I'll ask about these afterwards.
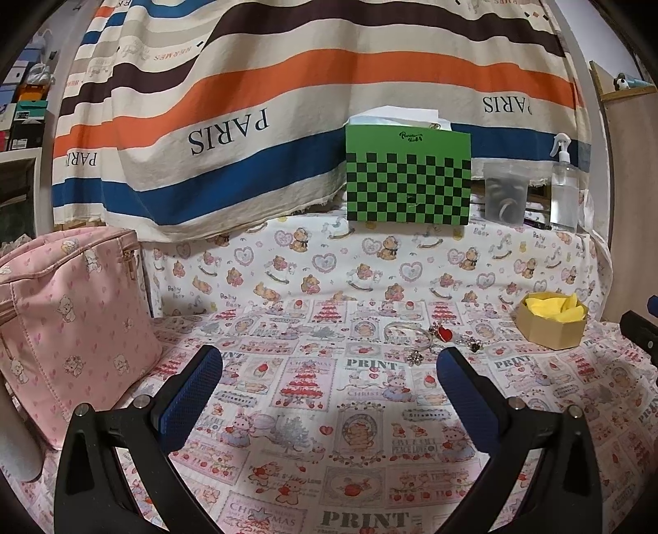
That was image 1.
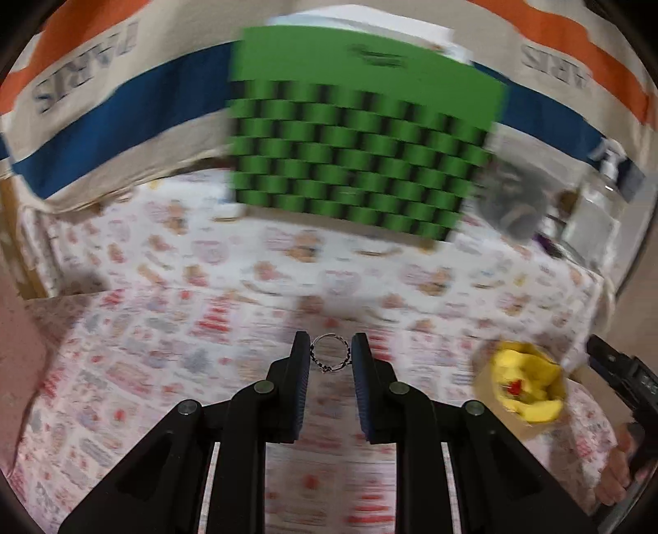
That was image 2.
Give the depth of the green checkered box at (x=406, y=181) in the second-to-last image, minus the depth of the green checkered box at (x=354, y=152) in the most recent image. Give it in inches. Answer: 6.3 in
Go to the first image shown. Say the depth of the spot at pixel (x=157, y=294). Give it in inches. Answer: roughly 16.9 in
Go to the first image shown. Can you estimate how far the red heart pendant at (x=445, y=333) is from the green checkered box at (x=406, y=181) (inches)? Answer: roughly 8.2 in
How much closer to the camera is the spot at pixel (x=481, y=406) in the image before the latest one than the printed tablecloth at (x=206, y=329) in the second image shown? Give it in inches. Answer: 7.2 in
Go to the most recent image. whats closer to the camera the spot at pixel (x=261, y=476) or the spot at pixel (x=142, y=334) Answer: the spot at pixel (x=261, y=476)
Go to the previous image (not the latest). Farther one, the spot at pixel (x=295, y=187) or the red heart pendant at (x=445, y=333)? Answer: the spot at pixel (x=295, y=187)
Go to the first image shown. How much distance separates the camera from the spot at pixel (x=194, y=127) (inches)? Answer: roughly 10.6 in
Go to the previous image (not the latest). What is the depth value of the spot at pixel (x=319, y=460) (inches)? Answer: roughly 5.9 in
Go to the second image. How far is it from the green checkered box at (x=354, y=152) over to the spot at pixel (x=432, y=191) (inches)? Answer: roughly 2.4 in
